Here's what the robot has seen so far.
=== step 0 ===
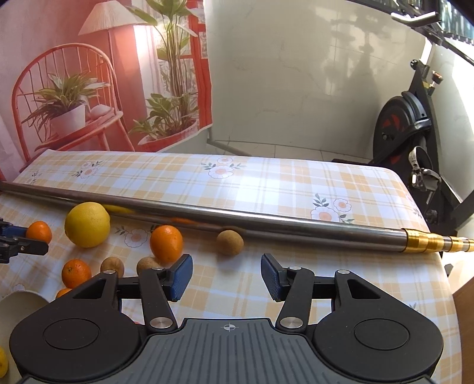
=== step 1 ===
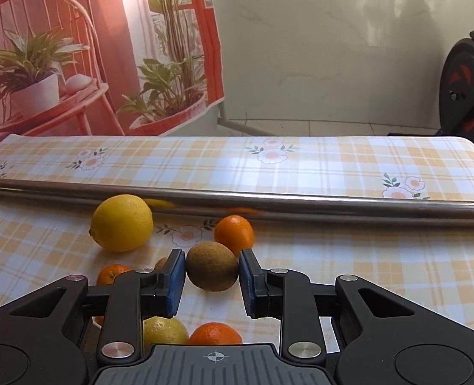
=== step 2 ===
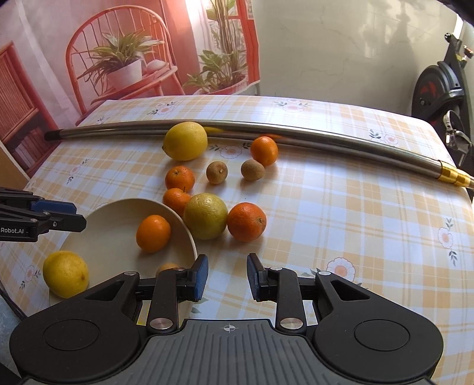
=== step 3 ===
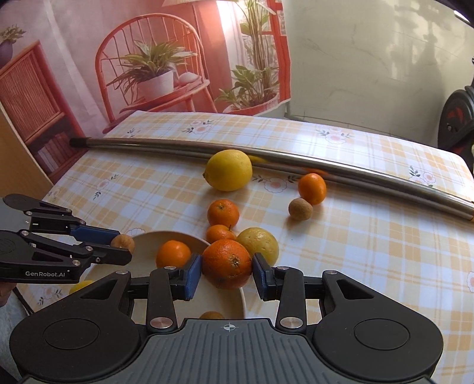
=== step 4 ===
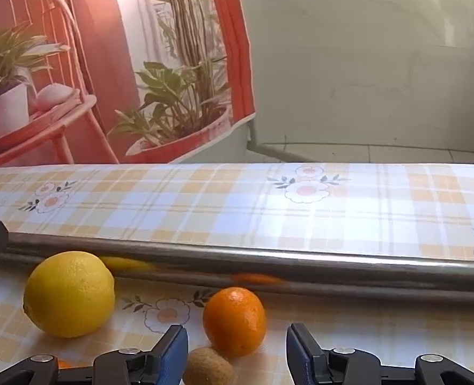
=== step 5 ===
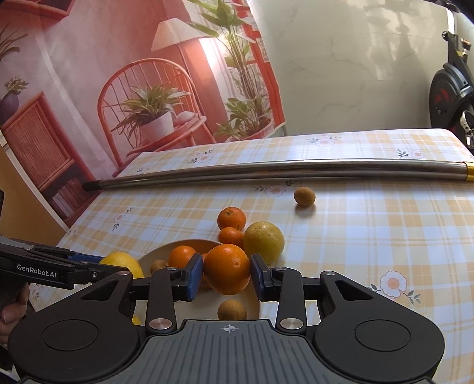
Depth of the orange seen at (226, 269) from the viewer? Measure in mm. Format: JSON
{"estimate_mm": 132}
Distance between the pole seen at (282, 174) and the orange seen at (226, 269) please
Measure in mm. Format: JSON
{"estimate_mm": 241}
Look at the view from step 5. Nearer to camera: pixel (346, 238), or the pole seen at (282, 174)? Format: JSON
{"estimate": "pixel (346, 238)"}
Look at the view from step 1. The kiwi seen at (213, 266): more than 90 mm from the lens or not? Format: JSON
{"estimate": true}
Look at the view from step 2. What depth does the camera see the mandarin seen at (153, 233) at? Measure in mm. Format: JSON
{"estimate_mm": 216}
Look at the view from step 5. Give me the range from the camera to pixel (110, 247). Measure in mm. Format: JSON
{"estimate_mm": 356}
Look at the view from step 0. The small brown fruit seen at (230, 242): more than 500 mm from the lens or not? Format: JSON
{"estimate": false}
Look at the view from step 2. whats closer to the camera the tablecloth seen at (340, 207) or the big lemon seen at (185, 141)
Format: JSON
{"estimate": "tablecloth"}
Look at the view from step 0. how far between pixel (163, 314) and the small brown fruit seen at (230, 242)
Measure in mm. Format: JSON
{"estimate_mm": 162}
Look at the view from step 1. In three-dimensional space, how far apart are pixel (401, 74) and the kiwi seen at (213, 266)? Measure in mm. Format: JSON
{"estimate_mm": 1423}
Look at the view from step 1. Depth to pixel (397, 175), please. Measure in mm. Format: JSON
{"estimate_mm": 365}
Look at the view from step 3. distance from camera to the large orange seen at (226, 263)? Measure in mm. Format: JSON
{"estimate_mm": 131}
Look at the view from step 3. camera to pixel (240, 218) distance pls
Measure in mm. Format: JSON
{"estimate_mm": 278}
